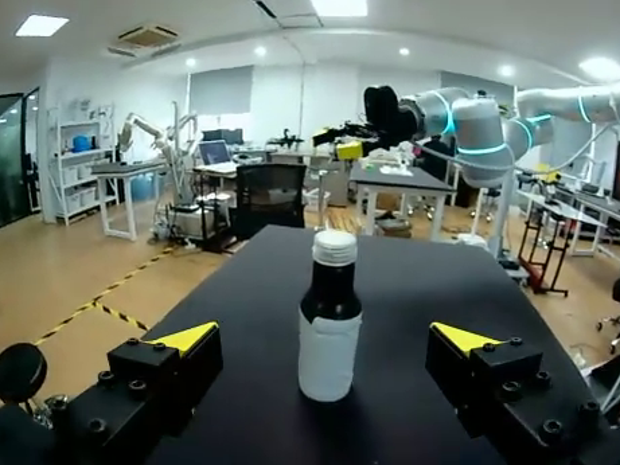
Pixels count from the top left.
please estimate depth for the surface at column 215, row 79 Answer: Depth: 4.25 m.
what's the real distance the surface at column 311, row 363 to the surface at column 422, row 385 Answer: It's about 0.16 m.
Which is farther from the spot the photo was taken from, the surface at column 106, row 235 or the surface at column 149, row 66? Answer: I think the surface at column 149, row 66.
